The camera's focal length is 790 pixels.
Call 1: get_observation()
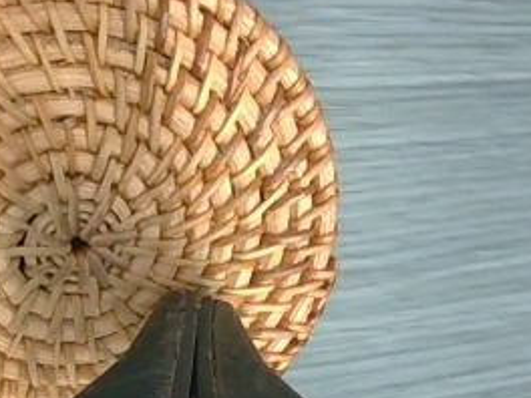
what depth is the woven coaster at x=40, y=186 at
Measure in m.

0.133 meters

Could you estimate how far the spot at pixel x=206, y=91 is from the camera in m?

0.135 meters

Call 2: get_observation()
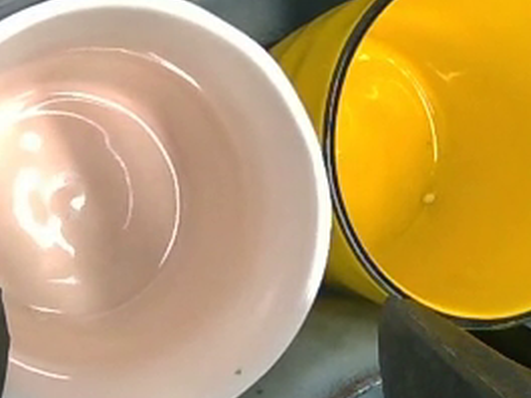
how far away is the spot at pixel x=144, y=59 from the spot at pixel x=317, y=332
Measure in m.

0.077 meters

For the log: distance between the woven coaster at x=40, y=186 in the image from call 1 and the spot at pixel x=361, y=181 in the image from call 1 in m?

0.064 meters

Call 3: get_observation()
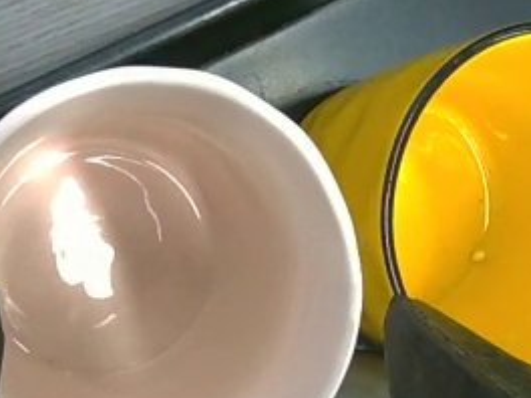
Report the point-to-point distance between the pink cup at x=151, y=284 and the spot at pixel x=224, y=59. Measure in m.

0.079 meters

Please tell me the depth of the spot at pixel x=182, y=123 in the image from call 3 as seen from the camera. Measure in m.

0.171 meters

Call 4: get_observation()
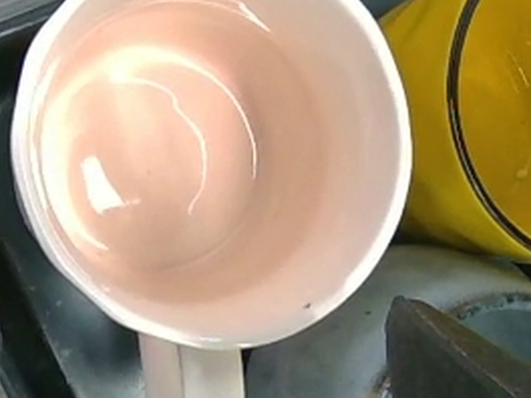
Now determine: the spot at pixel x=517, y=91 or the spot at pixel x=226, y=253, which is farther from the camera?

the spot at pixel x=517, y=91

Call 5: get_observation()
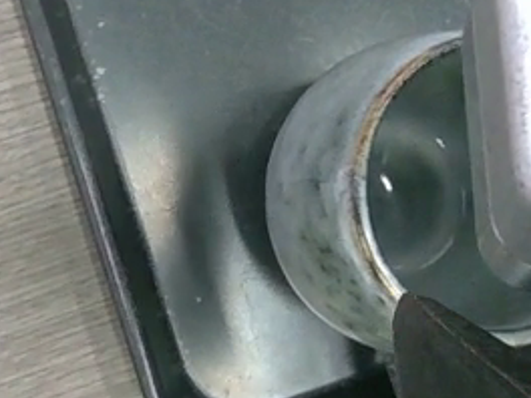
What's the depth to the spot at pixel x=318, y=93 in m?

0.228 meters

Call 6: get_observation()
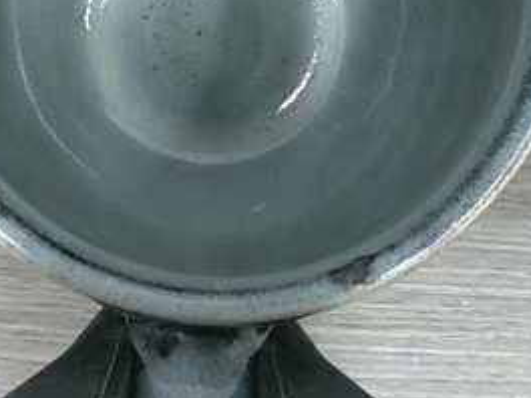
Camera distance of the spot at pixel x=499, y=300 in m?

0.202 meters

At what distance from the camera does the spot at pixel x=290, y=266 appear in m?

0.102 meters

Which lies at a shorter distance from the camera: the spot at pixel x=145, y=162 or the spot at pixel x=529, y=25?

the spot at pixel x=529, y=25

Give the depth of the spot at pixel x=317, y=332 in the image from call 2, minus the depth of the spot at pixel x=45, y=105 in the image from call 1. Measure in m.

0.065 meters

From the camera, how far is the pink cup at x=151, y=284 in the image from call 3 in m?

0.204 meters

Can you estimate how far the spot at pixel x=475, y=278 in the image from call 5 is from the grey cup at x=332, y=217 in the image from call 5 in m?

0.081 meters

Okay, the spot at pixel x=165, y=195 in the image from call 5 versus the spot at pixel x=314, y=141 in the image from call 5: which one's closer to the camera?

the spot at pixel x=314, y=141 in the image from call 5

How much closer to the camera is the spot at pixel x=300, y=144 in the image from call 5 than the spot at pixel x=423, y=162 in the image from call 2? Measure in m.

0.048 meters

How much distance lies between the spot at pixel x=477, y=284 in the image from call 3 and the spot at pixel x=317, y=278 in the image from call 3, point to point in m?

0.108 meters

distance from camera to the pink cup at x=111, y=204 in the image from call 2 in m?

0.208 meters

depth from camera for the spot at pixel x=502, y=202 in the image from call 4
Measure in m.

0.280 meters

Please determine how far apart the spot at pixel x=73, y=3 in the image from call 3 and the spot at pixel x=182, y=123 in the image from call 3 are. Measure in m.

0.083 meters

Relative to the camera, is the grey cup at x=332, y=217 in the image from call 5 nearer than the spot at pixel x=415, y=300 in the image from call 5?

no

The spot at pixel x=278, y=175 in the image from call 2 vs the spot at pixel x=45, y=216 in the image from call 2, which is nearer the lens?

the spot at pixel x=278, y=175 in the image from call 2

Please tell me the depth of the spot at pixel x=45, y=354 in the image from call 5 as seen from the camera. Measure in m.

0.259 meters

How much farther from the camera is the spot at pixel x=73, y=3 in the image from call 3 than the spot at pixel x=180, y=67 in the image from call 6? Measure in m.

0.100 meters

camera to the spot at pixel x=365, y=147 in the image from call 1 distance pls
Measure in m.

0.159 meters

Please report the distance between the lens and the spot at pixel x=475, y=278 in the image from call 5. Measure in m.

0.260 meters

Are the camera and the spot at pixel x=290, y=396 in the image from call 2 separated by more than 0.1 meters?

yes

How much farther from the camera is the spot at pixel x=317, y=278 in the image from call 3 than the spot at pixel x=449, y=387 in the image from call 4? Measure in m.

0.055 meters

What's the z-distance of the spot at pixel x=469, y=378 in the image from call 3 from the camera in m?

0.105 meters

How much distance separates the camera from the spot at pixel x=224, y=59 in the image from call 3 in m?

0.245 meters

